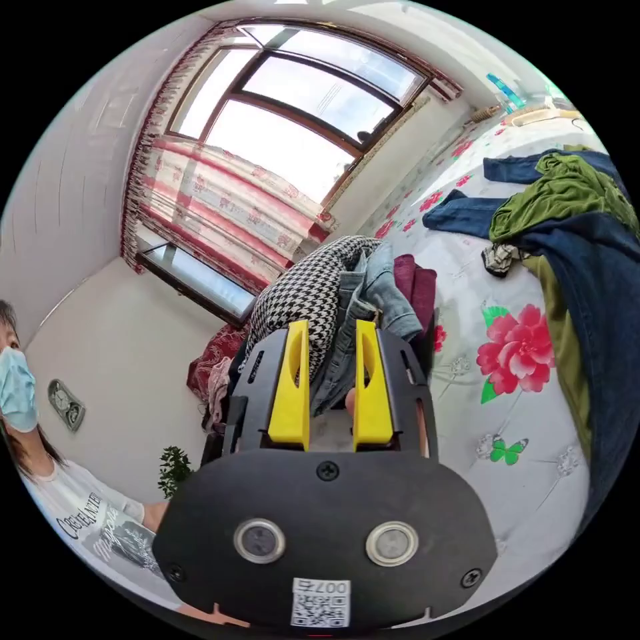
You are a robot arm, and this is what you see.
pixel <197, 233> range from camera - 1221 millimetres.
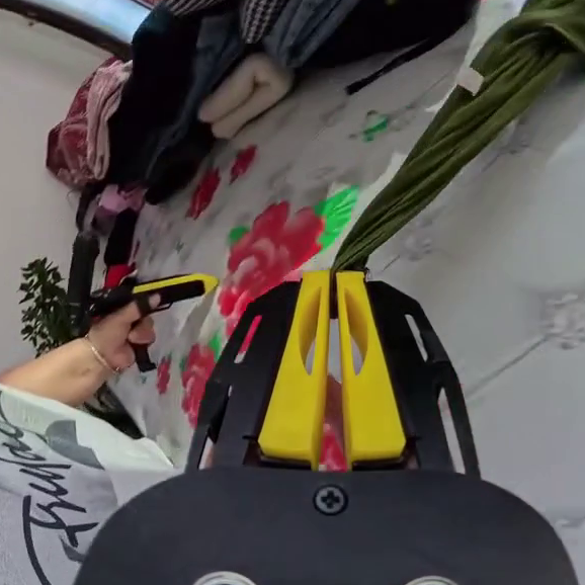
pixel <298, 441> range from camera - 63 millimetres.
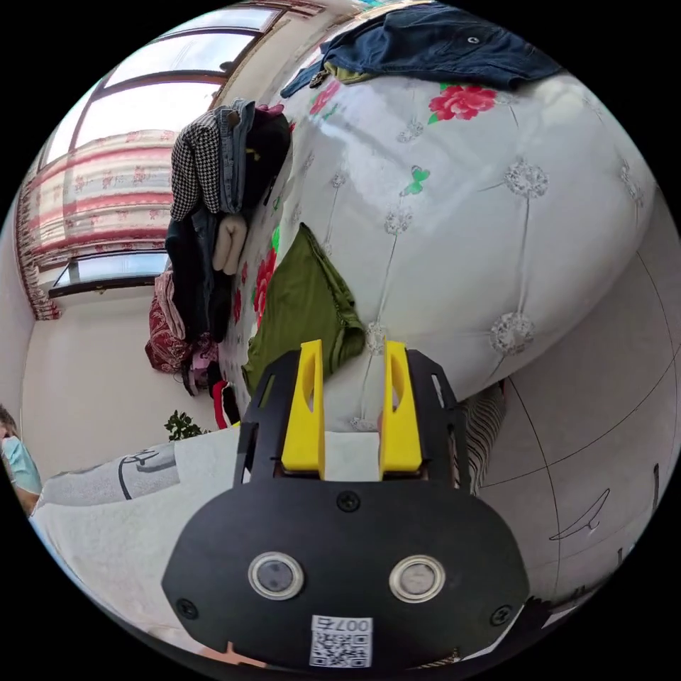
pixel <423, 408> range from camera - 75 millimetres.
